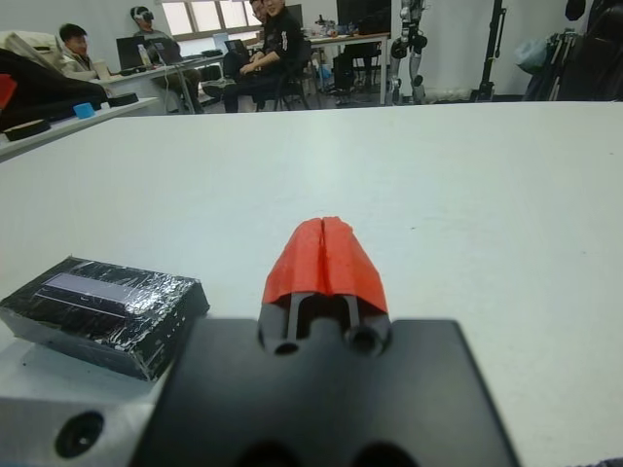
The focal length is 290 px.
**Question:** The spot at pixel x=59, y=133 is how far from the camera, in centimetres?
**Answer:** 82.2 centimetres

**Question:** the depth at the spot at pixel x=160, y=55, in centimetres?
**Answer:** 269.8 centimetres

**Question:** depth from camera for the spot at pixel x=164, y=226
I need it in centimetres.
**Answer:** 30.1 centimetres

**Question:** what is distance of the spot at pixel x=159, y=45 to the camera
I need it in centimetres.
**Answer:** 269.0 centimetres

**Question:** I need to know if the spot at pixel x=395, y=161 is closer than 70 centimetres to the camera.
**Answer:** yes

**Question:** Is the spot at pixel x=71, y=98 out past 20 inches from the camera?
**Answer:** yes

